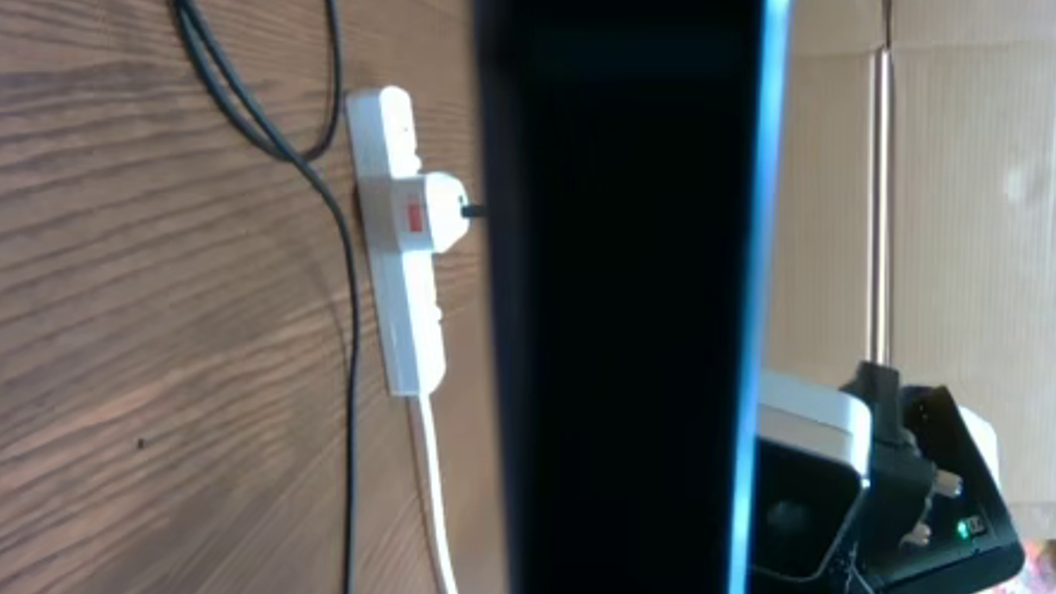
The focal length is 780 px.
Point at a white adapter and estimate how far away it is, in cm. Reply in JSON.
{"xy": [413, 201], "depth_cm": 48.5}
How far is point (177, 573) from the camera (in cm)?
30.4
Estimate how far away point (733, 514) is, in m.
0.058
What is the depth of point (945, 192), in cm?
87.5
